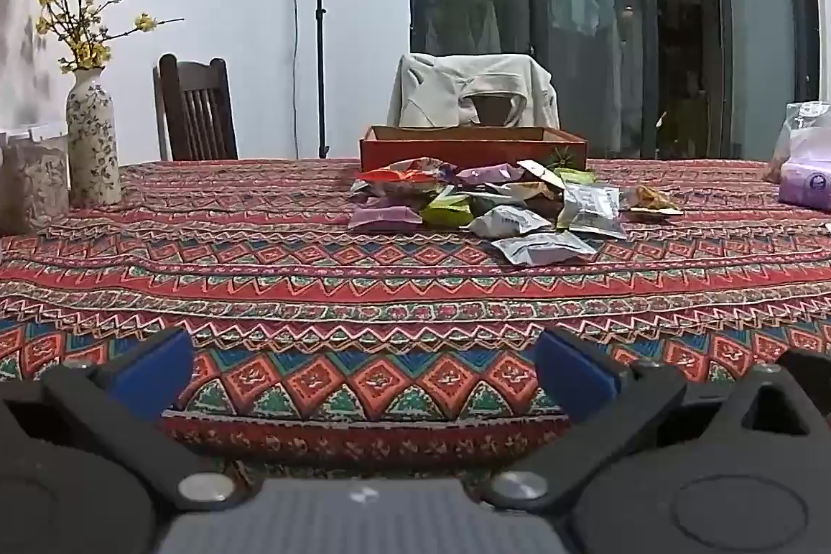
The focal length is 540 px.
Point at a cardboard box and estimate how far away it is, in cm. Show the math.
Pixel: (467, 146)
Edge pixels: (360, 148), (587, 147)
Span in pixels = √((587 − 360)² + (148 − 147)²) = 227 px
Actual span ≈ 32.7 cm
Depth = focal length × actual span ÷ span in pixels = 540 × 32.7 ÷ 227 = 77.8 cm
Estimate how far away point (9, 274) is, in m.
0.409
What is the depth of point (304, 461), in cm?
24.9
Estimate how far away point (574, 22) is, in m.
2.514
